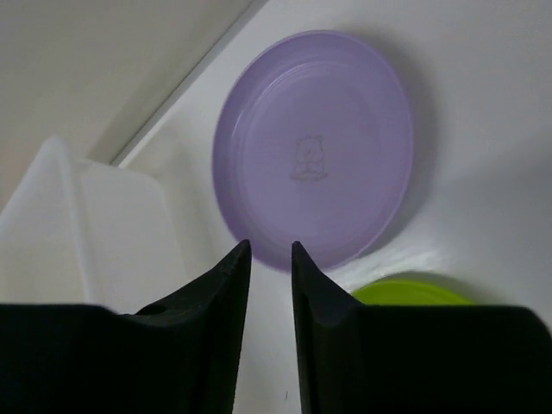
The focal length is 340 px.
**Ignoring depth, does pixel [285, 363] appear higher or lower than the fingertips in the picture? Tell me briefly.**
Pixel [285, 363] is lower in the picture.

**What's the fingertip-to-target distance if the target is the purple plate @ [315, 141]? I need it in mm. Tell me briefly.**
The purple plate is 163mm away.

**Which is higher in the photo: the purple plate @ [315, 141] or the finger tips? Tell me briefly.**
The purple plate @ [315, 141] is higher in the photo.

